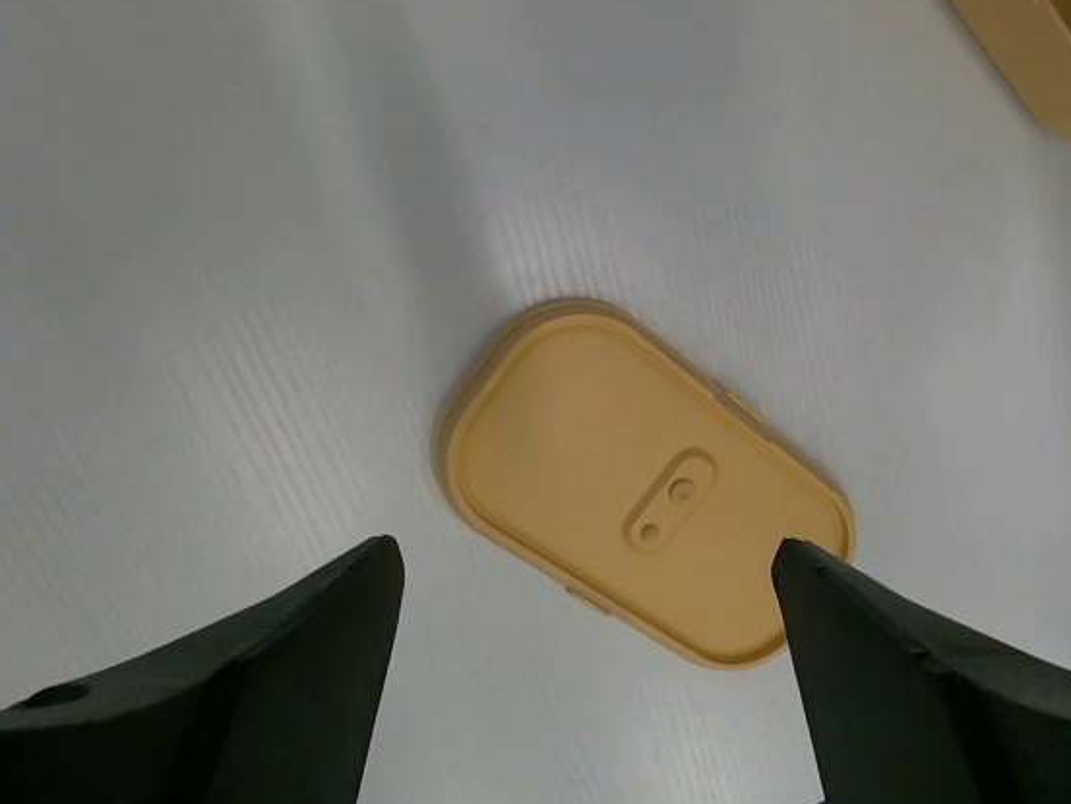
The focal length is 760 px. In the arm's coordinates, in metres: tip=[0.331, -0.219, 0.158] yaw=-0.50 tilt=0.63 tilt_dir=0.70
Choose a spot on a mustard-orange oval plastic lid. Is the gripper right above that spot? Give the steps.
Mustard-orange oval plastic lid: at (593, 454)
Spot straight below the gripper: (502, 407)
Gap right in the image: about 0.035 m
Gap up in the image: about -0.020 m
Image right, in the arm's axes = (cos(yaw), sin(yaw)) = (cos(-0.50), sin(-0.50)) = (0.878, -0.479)
Image up, in the arm's axes = (-sin(yaw), cos(yaw)) = (0.479, 0.878)
Move = gap right * image right + gap up * image up = 0.035 * (0.878, -0.479) + (-0.020) * (0.479, 0.878) = (0.021, -0.034) m
Goal = tip + move = (0.331, -0.219) + (0.021, -0.034) = (0.352, -0.253) m
Distance to move = sqrt(0.021^2 + (-0.034)^2) = 0.040 m
Lined up (within 0.02 m)? 0.040 >= 0.02, so no
